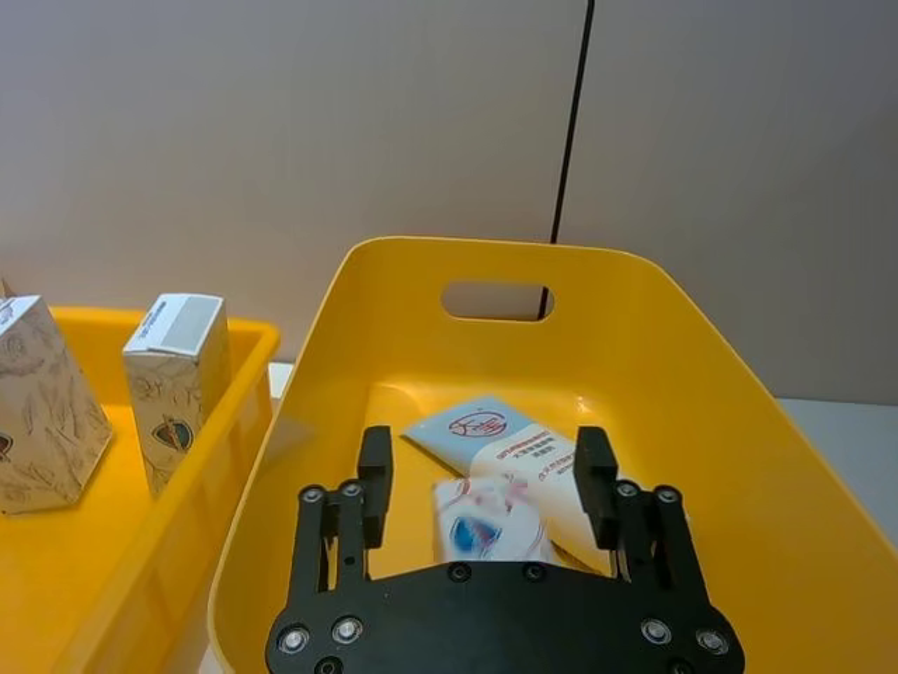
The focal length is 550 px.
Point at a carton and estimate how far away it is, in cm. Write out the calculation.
Location: (176, 354)
Edges: (131, 397), (226, 387)
Apparent size = sqrt((226 - 131)**2 + (397 - 387)**2) = 96 px
Physical size ~ 4.8 cm
Depth = focal length * physical size / apparent size = 550 * 4.8 / 96 = 27.5 cm
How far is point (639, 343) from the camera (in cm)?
37.0
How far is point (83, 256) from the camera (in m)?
0.406
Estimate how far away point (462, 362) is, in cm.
41.7
